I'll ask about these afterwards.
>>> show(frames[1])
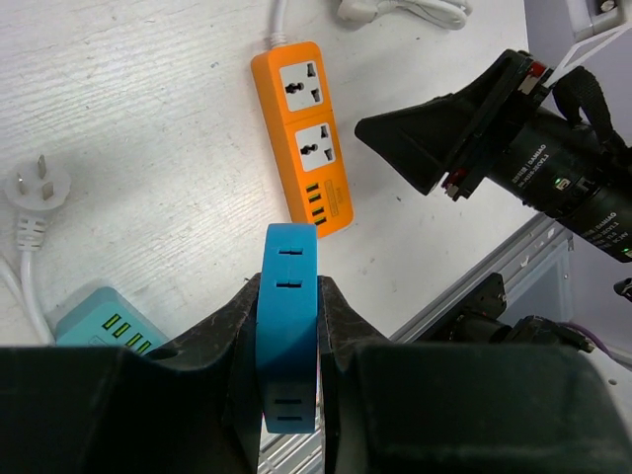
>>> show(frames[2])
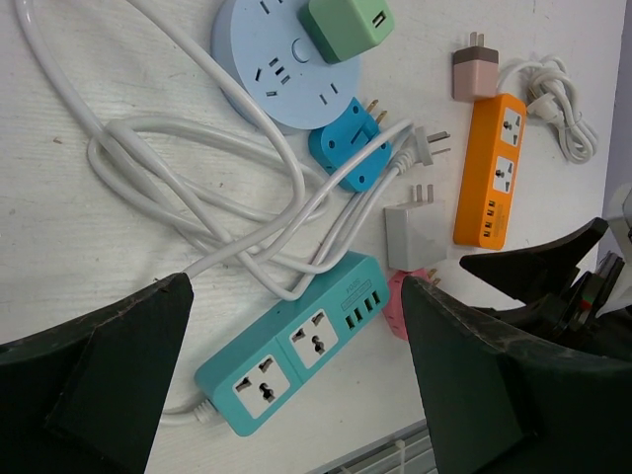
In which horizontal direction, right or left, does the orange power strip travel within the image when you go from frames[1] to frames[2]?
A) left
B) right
B
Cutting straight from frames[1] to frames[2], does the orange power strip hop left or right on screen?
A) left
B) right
B
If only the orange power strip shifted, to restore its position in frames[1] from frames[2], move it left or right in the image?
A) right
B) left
B
